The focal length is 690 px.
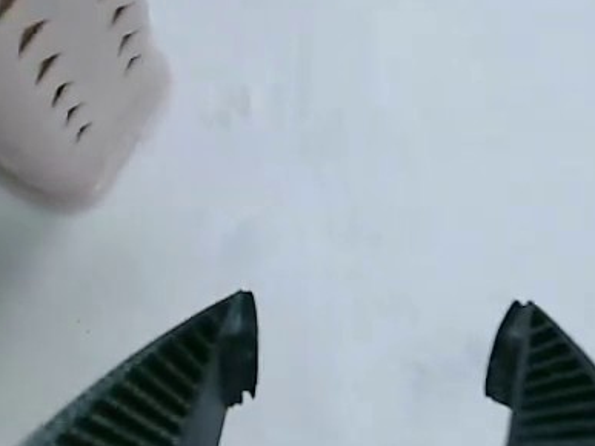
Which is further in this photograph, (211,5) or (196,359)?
(211,5)

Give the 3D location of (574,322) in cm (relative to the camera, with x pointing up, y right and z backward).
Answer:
(-3.9, 10.8, -27.0)

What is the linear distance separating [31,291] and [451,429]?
16.2 centimetres

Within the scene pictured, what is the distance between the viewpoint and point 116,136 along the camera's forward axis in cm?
25.4

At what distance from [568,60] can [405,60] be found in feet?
0.232

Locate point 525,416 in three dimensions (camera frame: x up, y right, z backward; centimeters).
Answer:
(-2.8, 3.2, -9.9)

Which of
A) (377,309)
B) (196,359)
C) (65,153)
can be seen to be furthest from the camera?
(377,309)

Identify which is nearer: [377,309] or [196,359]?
[196,359]

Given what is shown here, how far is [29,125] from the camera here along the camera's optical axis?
0.184 m

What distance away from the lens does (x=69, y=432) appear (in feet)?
0.308

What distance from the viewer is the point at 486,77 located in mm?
289

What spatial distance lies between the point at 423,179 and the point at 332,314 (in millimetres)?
66

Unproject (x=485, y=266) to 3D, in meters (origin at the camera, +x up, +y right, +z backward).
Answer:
(-0.017, 0.074, -0.271)

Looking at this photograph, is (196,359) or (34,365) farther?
(34,365)

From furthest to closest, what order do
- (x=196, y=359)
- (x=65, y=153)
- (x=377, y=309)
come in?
(x=377, y=309)
(x=65, y=153)
(x=196, y=359)

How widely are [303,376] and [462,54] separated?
0.484ft

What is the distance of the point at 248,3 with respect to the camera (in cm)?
28.6

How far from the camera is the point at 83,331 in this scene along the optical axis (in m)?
0.250

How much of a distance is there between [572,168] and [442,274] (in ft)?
0.237

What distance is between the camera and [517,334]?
0.120 metres

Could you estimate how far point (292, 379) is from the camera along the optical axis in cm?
25.5

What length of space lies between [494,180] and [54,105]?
6.77 inches

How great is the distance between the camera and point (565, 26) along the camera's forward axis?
0.978ft
